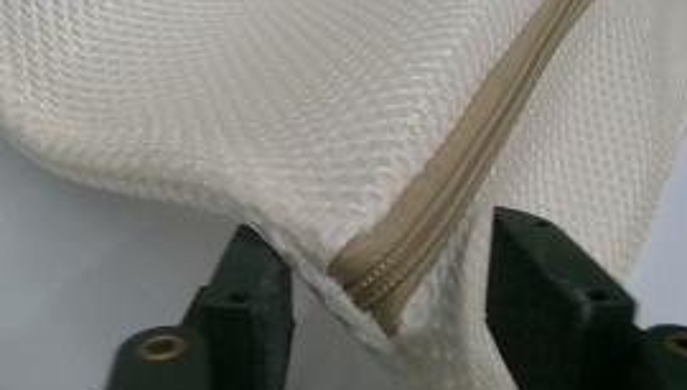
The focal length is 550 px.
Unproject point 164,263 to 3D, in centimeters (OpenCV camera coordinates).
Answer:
(-4.1, 1.6, 12.4)

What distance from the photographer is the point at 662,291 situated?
0.562 ft

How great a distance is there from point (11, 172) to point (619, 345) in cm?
13.0

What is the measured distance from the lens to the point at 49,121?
123 millimetres

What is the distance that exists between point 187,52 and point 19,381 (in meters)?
0.09

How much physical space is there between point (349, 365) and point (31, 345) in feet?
0.23

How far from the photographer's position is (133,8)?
0.16m

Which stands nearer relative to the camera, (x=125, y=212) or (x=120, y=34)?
(x=125, y=212)

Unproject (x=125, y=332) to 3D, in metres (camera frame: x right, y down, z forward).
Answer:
(-0.049, 0.031, 0.122)

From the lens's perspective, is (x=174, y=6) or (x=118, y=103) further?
(x=174, y=6)

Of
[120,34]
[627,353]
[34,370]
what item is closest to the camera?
[627,353]

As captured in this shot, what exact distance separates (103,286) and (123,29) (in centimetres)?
7.5

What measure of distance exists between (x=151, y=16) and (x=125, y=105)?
0.05m

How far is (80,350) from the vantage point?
0.12 meters

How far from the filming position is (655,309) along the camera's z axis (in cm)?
16.7

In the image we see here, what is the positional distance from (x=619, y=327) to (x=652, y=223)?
5.50 inches

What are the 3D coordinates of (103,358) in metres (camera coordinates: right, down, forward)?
(-0.053, 0.036, 0.118)

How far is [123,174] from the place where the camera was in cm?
10.9

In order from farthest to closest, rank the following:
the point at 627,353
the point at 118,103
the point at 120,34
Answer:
1. the point at 120,34
2. the point at 118,103
3. the point at 627,353

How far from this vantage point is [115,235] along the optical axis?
12.9 centimetres

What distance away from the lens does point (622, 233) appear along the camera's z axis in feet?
0.55

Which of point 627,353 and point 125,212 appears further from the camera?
point 125,212

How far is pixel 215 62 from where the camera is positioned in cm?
15.0
